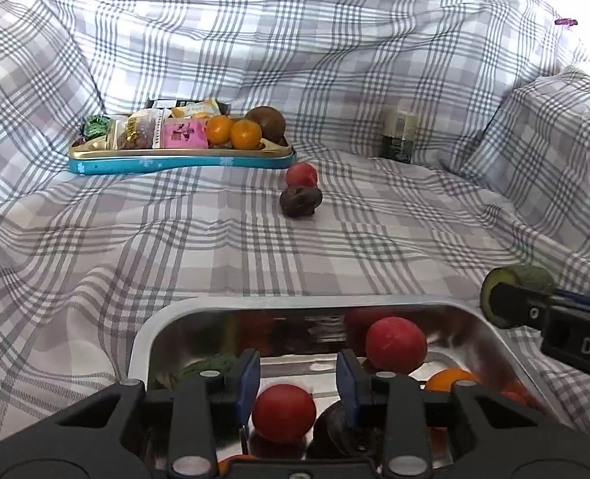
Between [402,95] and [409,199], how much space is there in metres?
0.238

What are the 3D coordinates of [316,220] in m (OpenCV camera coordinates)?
(0.021, -0.019, 0.368)

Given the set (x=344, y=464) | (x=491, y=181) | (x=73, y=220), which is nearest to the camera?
(x=344, y=464)

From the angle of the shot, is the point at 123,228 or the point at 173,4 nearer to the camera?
the point at 123,228

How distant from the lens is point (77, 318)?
189 mm

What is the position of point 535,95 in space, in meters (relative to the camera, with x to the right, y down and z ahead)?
(0.389, -0.247, 0.471)

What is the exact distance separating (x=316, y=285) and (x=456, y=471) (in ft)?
0.746

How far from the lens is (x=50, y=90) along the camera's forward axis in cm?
41.9

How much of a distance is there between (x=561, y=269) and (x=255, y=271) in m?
0.281

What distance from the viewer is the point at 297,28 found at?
1.792 ft

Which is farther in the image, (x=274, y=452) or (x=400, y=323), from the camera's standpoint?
(x=400, y=323)

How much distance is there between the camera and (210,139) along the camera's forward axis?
443mm

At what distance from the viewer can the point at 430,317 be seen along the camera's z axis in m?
0.256

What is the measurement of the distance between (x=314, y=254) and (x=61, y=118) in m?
0.436

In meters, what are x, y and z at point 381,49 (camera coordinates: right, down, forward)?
(0.146, -0.330, 0.556)

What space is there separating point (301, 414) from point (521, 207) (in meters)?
0.516

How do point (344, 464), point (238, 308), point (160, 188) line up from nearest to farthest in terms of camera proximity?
point (344, 464) → point (238, 308) → point (160, 188)

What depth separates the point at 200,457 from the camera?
5.9 centimetres

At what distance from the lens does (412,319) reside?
0.254 meters

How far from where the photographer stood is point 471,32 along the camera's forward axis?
50.8 cm

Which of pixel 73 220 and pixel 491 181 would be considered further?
pixel 491 181

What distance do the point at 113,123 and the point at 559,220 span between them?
0.618 metres

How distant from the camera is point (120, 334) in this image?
0.205m
